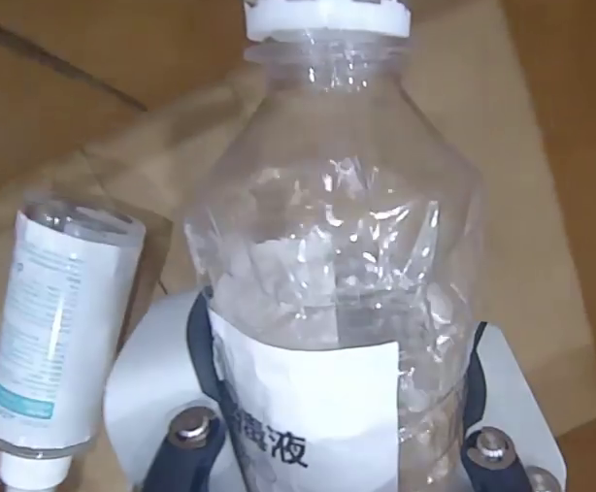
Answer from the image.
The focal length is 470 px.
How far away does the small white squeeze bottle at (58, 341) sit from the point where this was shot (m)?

0.177 m

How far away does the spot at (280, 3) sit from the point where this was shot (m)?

0.094 m

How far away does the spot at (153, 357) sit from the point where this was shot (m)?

0.103 m

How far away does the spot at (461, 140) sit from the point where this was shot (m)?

0.217 m

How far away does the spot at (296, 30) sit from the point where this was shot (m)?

0.094 m

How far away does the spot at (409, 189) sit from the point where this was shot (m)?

0.087 m

